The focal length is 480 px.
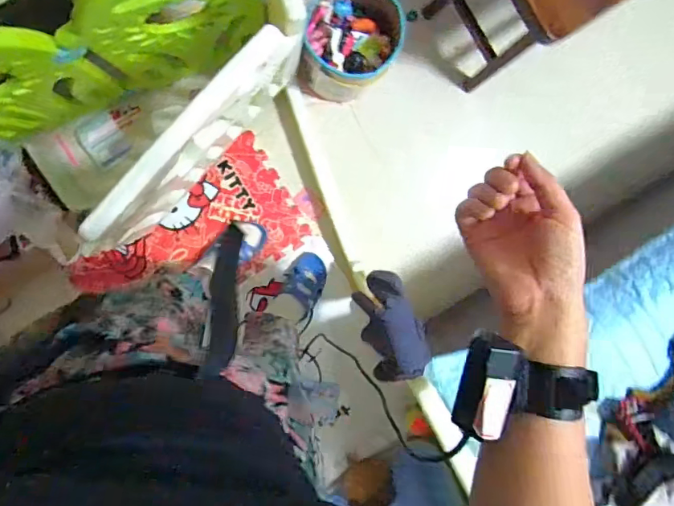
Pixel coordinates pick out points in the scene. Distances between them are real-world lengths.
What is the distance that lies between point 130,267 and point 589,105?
138.3 cm

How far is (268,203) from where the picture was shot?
129.8 centimetres

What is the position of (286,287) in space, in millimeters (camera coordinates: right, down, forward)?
(-139, 87, 1308)

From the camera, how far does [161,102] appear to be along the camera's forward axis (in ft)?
4.015

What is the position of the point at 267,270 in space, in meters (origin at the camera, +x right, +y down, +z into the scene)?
(-0.190, 0.043, 1.309)

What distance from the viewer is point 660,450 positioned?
84.3 centimetres

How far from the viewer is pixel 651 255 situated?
969 mm

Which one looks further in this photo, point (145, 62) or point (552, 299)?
point (145, 62)

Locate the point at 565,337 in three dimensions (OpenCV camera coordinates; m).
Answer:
(0.163, 0.058, 0.359)

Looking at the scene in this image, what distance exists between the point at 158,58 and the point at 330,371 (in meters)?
0.955

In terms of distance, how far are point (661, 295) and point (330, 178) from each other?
76.8 cm

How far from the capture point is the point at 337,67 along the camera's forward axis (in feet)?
3.480

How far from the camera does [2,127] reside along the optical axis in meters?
1.079

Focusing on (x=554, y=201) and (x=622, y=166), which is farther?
(x=622, y=166)

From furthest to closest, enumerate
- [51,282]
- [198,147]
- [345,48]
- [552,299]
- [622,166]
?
[622,166]
[51,282]
[345,48]
[198,147]
[552,299]

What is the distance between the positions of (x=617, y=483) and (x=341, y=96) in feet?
3.231

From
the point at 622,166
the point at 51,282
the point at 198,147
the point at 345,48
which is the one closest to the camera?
the point at 198,147

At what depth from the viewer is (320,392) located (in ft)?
4.583

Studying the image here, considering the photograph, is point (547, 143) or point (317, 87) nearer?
point (317, 87)

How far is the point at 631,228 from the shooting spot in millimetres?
1309

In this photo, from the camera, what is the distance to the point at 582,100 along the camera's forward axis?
142.6cm

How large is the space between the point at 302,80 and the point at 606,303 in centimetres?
85.1

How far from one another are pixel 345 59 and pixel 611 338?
0.772 m
